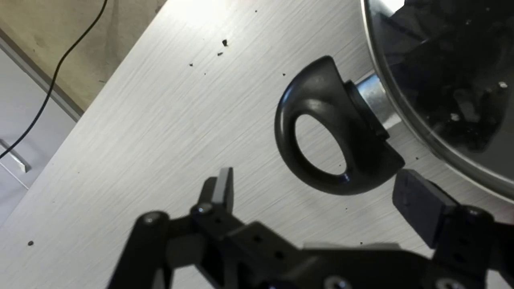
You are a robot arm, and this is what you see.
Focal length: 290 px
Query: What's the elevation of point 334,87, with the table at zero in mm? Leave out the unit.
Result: 108
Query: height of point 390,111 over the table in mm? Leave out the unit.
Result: 104
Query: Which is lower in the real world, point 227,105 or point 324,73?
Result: point 227,105
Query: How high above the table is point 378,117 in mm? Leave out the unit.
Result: 106
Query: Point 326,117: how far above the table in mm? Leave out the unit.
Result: 111
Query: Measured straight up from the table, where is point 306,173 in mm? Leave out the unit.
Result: 115
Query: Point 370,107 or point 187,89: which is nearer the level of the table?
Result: point 187,89
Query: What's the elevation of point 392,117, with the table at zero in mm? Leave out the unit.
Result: 103
